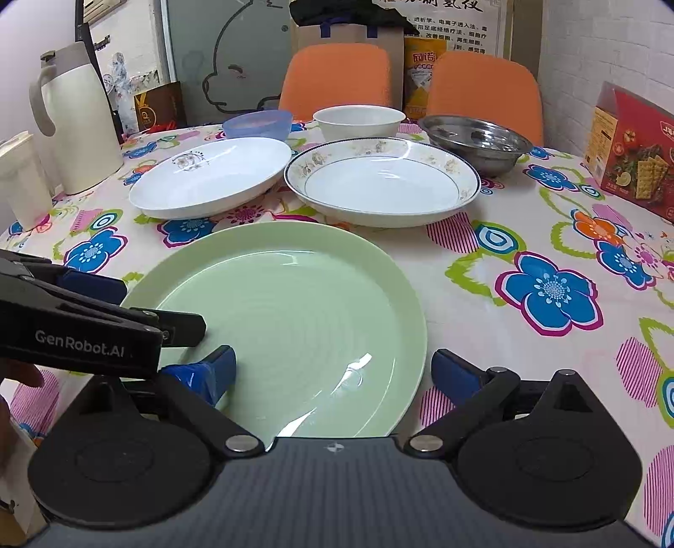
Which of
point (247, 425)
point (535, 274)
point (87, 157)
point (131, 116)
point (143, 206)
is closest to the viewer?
point (247, 425)

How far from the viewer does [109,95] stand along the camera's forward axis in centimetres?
148.6

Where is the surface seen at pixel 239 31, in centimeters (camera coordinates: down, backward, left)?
(-120.6, -115.8, 48.3)

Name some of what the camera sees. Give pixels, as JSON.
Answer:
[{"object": "white thermos", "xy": [78, 118]}]

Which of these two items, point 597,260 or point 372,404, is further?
point 597,260

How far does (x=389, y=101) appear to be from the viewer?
80.2 cm

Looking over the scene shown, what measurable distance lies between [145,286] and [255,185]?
121mm

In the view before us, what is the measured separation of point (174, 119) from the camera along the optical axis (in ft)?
4.554

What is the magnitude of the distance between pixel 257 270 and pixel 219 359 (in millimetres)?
100

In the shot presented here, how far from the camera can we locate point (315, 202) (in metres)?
0.224

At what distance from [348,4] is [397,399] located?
4.346 feet

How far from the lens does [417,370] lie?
133 mm

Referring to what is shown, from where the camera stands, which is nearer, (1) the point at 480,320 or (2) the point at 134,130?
(1) the point at 480,320

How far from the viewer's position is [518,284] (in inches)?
7.61

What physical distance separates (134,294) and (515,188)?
1.221ft

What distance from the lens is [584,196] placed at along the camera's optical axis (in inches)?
11.85

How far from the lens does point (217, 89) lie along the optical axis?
1397 millimetres

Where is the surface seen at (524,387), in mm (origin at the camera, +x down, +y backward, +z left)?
(35, -82, -59)
